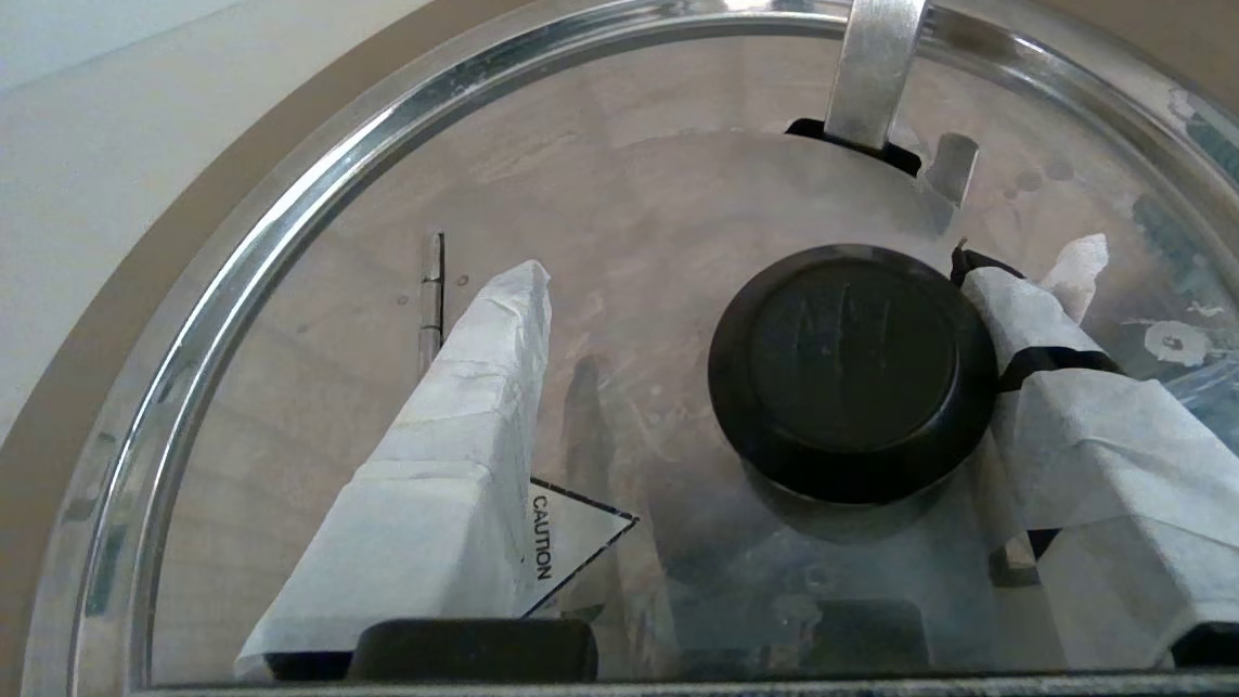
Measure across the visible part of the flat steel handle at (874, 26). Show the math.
Actual size ≈ 1.4 cm
Endpoints: (847, 20), (917, 37)
Size in pixels = sqrt((917 - 847)^2 + (37 - 20)^2) = 72 px
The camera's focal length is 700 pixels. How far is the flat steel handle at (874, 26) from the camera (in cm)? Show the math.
Depth = focal length * actual size / size in pixels = 700 * 1.4 / 72 = 13.6 cm
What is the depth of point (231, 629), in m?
0.130
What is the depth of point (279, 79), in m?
0.206
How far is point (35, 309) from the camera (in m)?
0.179
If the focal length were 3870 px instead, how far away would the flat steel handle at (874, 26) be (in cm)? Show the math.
Depth = focal length * actual size / size in pixels = 3870 * 1.4 / 72 = 75.2 cm
